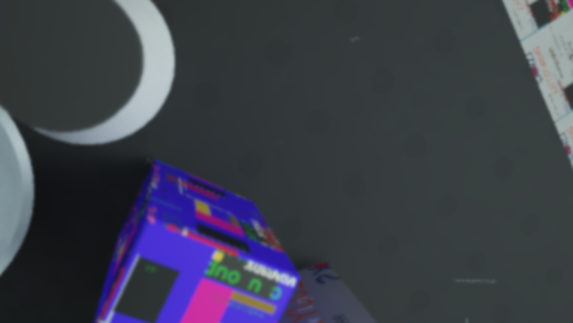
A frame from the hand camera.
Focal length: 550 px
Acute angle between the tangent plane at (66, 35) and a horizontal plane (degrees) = 0
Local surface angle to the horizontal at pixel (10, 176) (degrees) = 56
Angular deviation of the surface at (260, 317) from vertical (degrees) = 90
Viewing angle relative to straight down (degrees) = 15
